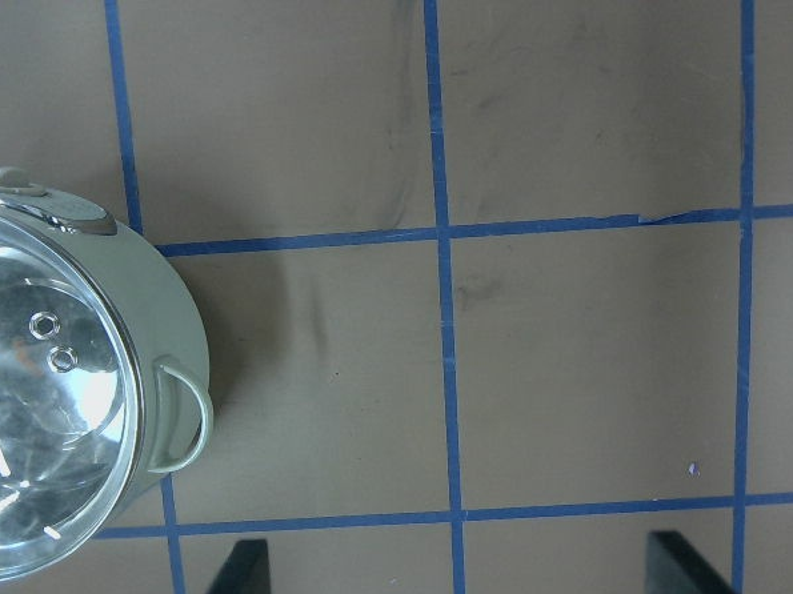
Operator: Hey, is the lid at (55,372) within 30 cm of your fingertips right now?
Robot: No
